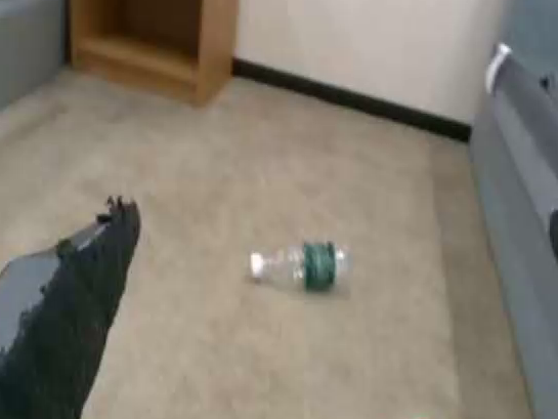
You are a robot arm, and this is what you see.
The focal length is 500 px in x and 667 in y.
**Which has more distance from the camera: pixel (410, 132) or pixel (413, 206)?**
pixel (410, 132)

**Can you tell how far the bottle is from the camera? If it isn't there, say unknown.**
0.89 m

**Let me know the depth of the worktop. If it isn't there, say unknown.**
unknown

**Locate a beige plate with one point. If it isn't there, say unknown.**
unknown

